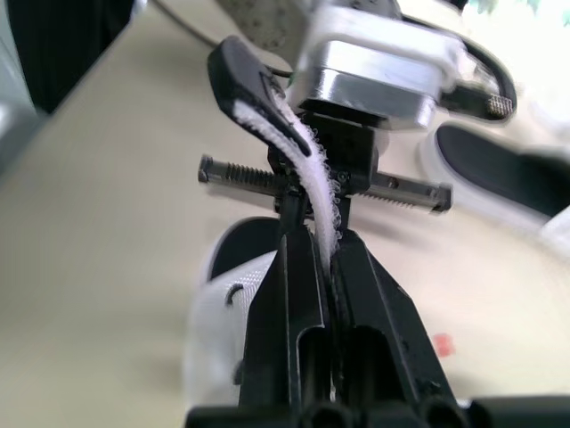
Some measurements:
Query: how far is it pixel (307, 255) to pixel (368, 168)
Use centimetres. Return JSON.
Result: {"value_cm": 6.2}
Query: Using depth, how far is pixel (345, 194) from pixel (192, 264) in centimetres? Return JSON.
Result: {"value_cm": 8.9}
Query: How much distance separates the camera from pixel (192, 264) in centimetres? Return JSON.
Result: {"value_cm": 17.5}
Query: How far is pixel (345, 194) from where the picture was taken in centimetres? Return JSON.
Result: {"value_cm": 12.9}
